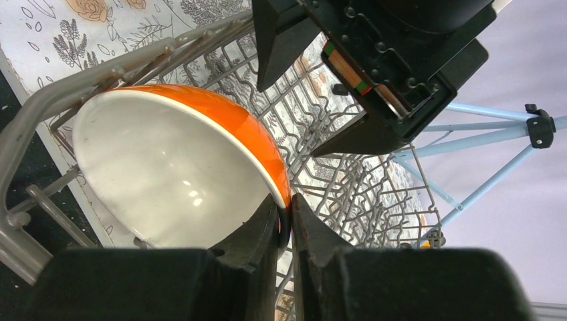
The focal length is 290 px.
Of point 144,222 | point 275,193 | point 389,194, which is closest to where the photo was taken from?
point 275,193

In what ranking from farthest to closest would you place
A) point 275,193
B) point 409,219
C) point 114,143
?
point 409,219
point 114,143
point 275,193

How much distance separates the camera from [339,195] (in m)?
0.44

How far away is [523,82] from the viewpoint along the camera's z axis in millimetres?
596

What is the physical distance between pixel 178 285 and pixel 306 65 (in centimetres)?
44.0

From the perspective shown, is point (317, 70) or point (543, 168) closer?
point (317, 70)

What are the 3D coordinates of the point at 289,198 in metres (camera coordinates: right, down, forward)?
(0.002, 0.015, 0.128)

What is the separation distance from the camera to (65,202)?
172 mm

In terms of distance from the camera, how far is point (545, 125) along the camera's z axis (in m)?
0.43

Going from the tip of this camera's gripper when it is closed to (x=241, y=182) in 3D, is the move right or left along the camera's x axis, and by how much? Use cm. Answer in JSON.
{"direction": "left", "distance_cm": 2.6}

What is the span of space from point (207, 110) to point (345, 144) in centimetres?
8.7

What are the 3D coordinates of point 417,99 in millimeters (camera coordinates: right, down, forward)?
(59, -29, 129)

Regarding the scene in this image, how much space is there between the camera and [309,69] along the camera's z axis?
444 mm

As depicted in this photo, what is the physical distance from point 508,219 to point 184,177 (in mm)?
825

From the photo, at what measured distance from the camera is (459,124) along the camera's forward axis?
599mm

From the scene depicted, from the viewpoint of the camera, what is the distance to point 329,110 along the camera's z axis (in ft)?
1.50

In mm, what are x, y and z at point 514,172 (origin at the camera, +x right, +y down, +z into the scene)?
(533, 20, 667)

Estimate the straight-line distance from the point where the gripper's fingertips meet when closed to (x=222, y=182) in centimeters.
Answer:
4.7

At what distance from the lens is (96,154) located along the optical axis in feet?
0.48

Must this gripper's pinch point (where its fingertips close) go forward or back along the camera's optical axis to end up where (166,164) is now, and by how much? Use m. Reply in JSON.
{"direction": "forward", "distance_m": 0.023}

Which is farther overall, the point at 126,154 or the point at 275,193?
the point at 126,154

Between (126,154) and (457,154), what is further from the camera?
(457,154)

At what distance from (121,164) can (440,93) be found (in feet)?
0.58

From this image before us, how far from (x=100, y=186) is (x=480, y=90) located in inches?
29.10

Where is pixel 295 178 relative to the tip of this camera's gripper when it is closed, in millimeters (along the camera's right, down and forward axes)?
(12, -1, 205)

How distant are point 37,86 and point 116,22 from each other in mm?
80

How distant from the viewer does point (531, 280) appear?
29.16 inches
